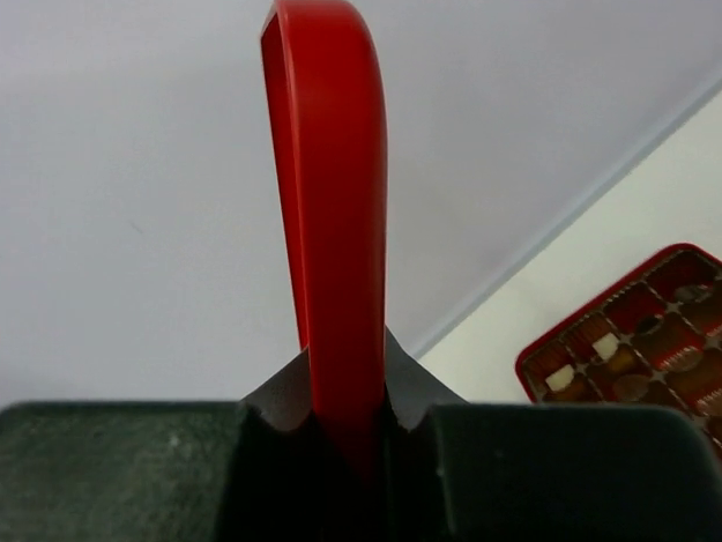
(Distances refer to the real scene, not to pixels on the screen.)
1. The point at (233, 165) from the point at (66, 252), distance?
21.7 centimeters
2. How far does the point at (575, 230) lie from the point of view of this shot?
55.6 centimeters
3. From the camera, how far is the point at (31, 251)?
50.6 centimeters
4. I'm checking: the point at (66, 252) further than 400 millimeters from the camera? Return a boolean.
True
